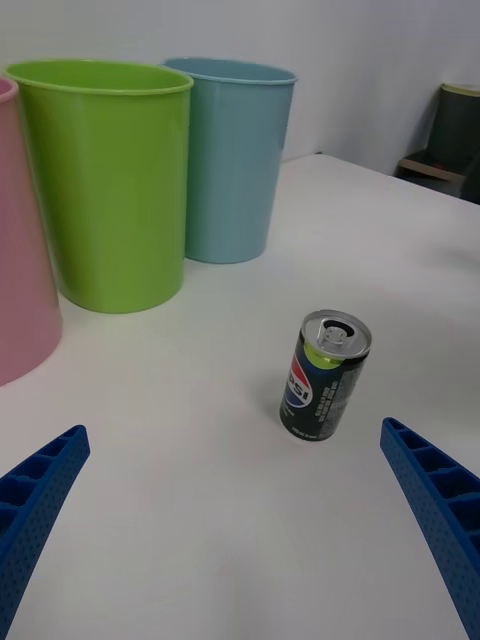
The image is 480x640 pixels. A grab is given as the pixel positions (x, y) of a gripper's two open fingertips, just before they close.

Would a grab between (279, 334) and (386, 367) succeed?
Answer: Yes

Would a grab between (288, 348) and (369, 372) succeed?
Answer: Yes

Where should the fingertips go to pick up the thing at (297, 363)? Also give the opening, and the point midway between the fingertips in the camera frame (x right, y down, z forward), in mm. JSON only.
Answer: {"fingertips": [[282, 347], [376, 375]], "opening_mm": 74, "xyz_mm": [69, 30, 304]}

